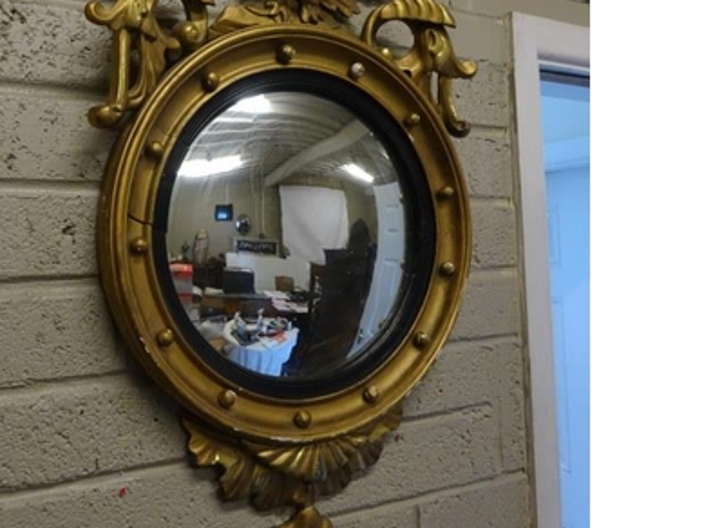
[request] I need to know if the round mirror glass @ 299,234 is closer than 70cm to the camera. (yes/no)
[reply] No
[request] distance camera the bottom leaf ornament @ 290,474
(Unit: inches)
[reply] 57.0in
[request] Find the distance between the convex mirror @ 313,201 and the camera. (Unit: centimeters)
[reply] 146.8cm
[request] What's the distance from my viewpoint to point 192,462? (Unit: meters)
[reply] 1.403m
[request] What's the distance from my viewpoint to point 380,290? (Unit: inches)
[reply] 60.6in
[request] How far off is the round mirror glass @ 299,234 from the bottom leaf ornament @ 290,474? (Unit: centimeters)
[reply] 33.1cm
